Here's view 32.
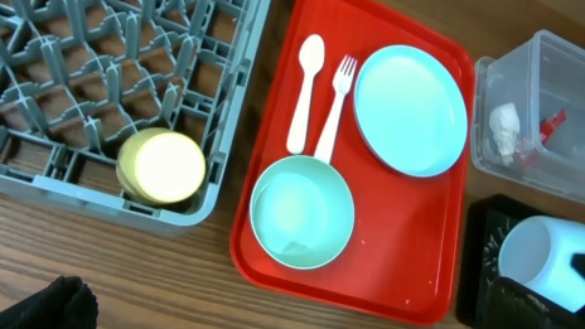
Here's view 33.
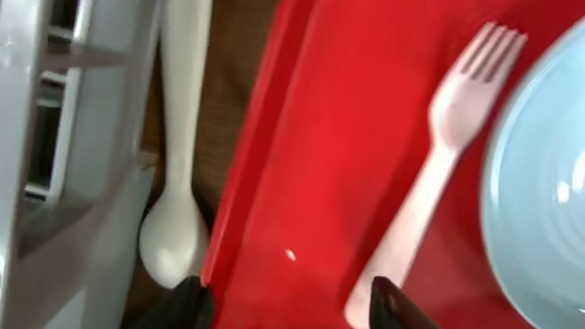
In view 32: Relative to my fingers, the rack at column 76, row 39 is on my left.
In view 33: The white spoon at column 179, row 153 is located 116 millimeters from the end effector's fingertips.
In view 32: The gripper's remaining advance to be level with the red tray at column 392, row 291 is 306 millimeters.
